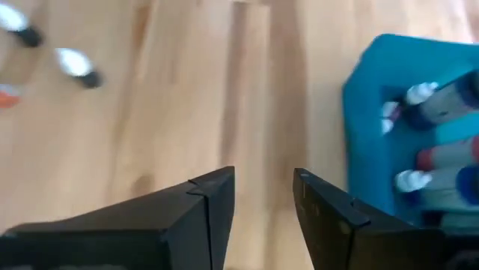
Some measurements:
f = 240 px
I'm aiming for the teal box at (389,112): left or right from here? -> right
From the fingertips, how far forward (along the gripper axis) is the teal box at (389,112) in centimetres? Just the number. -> 14
